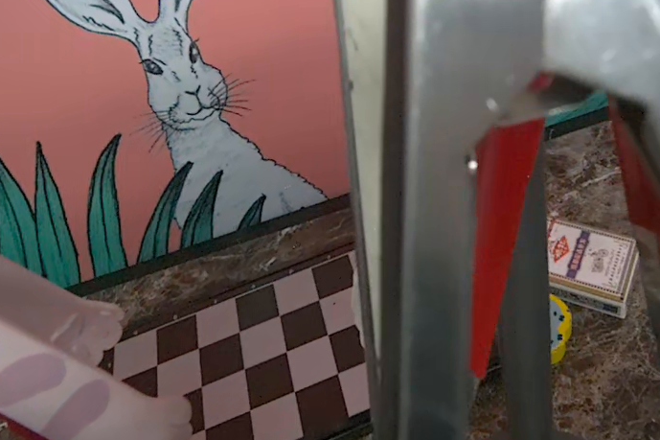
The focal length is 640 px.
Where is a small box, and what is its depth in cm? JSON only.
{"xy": [593, 258], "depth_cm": 50.0}
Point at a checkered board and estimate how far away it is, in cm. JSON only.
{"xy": [261, 358], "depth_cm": 47.1}
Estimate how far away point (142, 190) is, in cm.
59.0
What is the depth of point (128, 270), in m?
0.618
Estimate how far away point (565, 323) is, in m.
0.469
